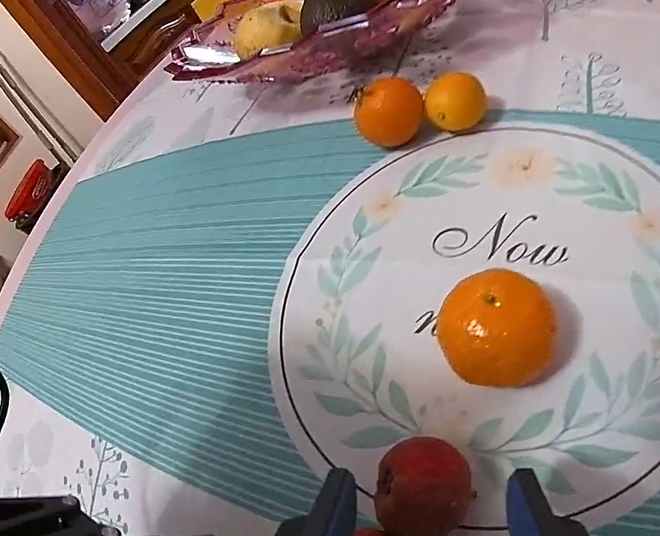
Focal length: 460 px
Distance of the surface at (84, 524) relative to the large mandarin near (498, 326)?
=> around 0.170 m
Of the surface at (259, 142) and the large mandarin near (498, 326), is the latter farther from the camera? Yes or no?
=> no
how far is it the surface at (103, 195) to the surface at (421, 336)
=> around 0.378 m
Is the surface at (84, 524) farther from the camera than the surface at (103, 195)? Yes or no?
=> no
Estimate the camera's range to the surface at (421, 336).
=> around 0.175 m
